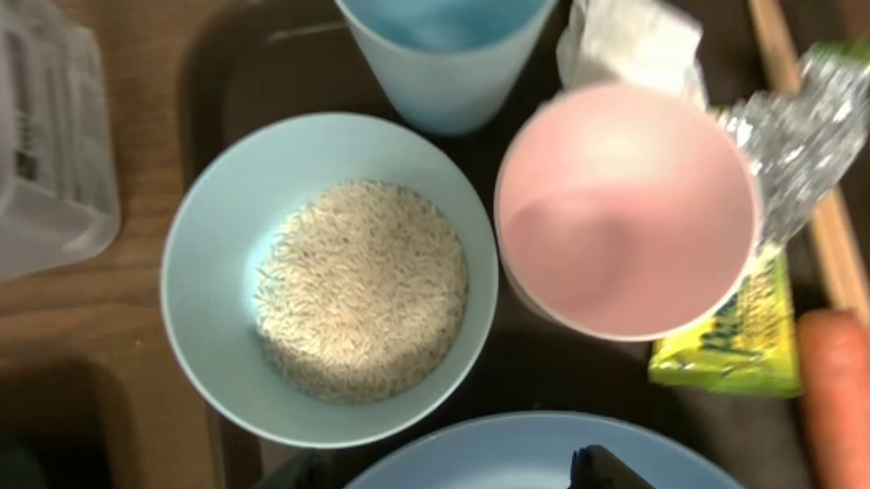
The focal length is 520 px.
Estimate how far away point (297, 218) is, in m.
0.233
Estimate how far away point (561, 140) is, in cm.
17.2
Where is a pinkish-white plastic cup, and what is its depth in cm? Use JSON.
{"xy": [609, 206], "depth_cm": 20.9}
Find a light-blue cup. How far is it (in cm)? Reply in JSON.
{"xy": [435, 56], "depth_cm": 15.7}
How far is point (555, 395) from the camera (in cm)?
22.4
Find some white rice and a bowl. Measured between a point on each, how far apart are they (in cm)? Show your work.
White rice: at (362, 286), depth: about 21.9 cm
Bowl: at (316, 151), depth: about 20.7 cm
Difference across the image: about 5.6 cm
Depth difference = 21.9 - 20.7 = 1.2 cm
Total distance = sqrt(difference across the image^2 + depth difference^2) = sqrt(5.6^2 + 1.2^2) = 5.7 cm
